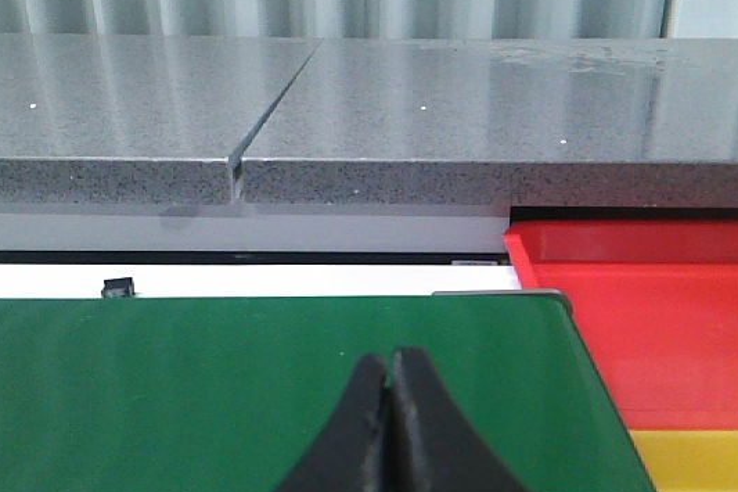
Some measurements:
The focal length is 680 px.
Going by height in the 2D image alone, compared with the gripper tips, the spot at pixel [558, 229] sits higher.
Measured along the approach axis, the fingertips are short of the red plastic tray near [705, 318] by 339 millimetres.
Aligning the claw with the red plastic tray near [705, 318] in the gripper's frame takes 223 millimetres right and 168 millimetres down.
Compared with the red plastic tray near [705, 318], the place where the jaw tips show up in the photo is lower.
